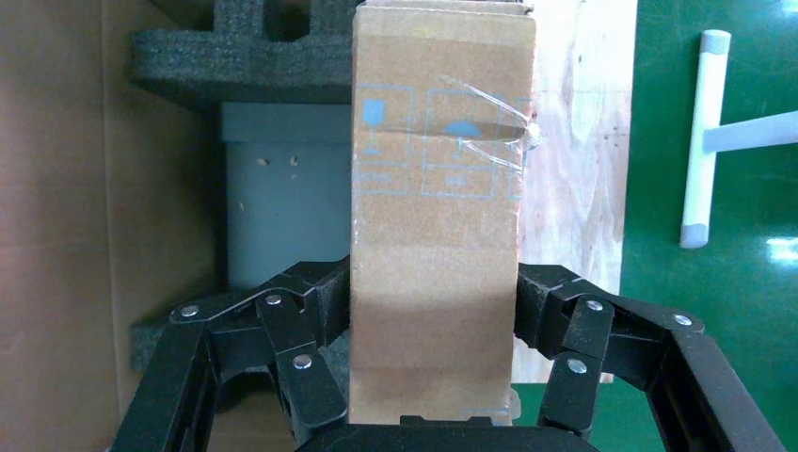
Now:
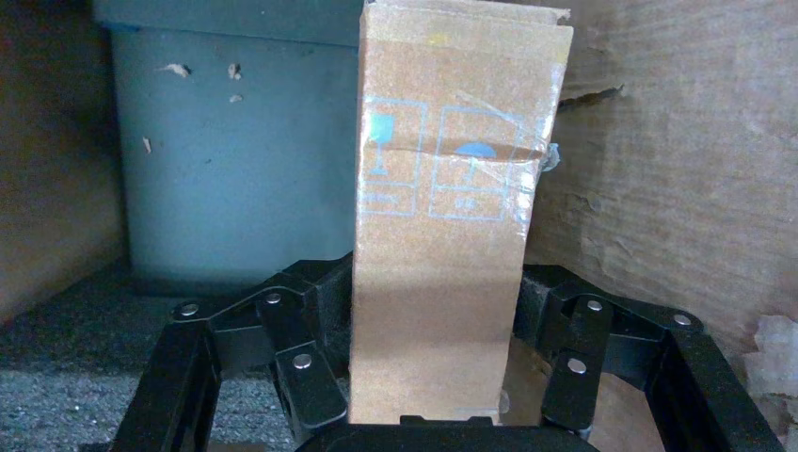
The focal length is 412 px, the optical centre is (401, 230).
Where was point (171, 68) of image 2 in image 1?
[258, 161]
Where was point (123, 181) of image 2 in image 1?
[226, 229]
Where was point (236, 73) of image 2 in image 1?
[295, 162]
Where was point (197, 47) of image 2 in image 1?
[273, 149]
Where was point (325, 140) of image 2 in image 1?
[347, 199]
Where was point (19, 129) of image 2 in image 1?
[175, 200]
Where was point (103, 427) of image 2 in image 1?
hidden
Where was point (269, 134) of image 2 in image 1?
[313, 197]
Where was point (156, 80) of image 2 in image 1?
[249, 168]
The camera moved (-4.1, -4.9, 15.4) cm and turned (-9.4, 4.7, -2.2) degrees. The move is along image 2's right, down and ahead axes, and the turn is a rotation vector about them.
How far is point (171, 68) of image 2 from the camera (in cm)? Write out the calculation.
Same point in image 1: (258, 161)
Lens distortion: small
Without the rotation = (258, 161) rotated by (9.4, -4.7, 2.2) degrees = (216, 79)
Disparity in x = 216 - 171 = 45 px
Pixels from centre = 216 - 401 = -185 px
Depth = (focal length × move right - pixels from centre × move ahead) / disparity = (412 × (-4.1) - (-185) × 15.4) / 45 = (-1689.2 - (-2849)) / 45 = 1159.8 / 45 = 25.8 cm
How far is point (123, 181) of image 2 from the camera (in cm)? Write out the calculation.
Same point in image 1: (226, 229)
Lens distortion: small
Without the rotation = (226, 229) rotated by (9.4, -4.7, 2.2) degrees = (183, 151)
Disparity in x = 183 - 123 = 60 px
Pixels from centre = 183 - 401 = -218 px
Depth = (focal length × move right - pixels from centre × move ahead) / disparity = (412 × (-4.1) - (-218) × 15.4) / 60 = (-1689.2 - (-3357.2)) / 60 = 1668 / 60 = 27.8 cm
